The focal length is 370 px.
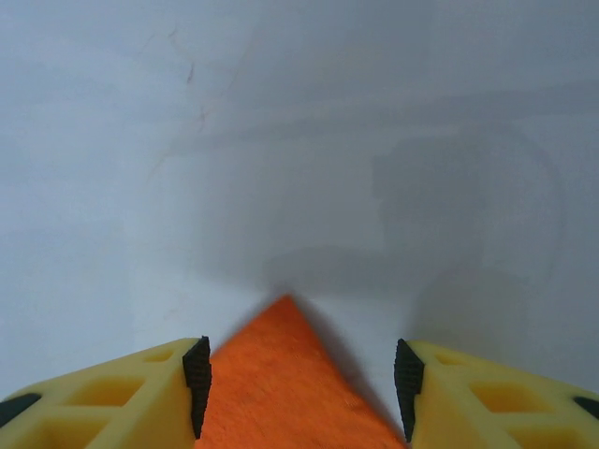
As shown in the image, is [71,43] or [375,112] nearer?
[375,112]

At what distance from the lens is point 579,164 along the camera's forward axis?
3.26 inches

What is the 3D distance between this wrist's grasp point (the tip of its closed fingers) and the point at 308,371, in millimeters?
16

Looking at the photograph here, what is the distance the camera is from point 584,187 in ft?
0.272

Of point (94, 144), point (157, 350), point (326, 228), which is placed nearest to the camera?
point (157, 350)

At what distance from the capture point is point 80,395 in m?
0.065

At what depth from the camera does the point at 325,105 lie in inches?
3.88

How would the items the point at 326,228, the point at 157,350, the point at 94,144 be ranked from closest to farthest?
the point at 157,350 → the point at 326,228 → the point at 94,144

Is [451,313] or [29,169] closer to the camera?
[451,313]

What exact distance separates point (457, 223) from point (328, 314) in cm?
4.3

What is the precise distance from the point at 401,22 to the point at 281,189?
5.2 centimetres

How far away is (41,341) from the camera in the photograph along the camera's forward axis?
0.141 metres

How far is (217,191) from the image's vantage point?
111mm

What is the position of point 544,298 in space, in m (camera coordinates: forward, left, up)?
(0.088, -0.059, -0.018)

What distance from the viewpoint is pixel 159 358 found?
0.079 m

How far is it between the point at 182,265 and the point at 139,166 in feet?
0.114

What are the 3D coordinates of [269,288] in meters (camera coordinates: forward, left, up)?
(0.110, 0.009, -0.019)

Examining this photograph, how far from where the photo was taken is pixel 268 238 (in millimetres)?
108

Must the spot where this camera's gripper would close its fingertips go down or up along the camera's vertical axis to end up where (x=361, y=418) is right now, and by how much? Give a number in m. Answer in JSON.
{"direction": "down", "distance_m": 0.022}

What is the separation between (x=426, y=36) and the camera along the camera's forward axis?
0.089 metres

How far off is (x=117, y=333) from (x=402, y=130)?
0.380 ft

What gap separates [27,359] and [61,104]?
10.1 cm

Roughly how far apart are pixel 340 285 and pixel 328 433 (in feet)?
0.145

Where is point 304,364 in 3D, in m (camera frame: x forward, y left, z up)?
(0.107, -0.002, -0.041)

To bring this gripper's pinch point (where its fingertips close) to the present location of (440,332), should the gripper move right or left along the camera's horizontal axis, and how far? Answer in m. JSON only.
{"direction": "right", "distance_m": 0.036}

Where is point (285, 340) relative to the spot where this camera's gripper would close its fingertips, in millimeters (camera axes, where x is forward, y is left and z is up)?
(14, 5, 0)

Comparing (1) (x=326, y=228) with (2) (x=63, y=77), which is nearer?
(1) (x=326, y=228)
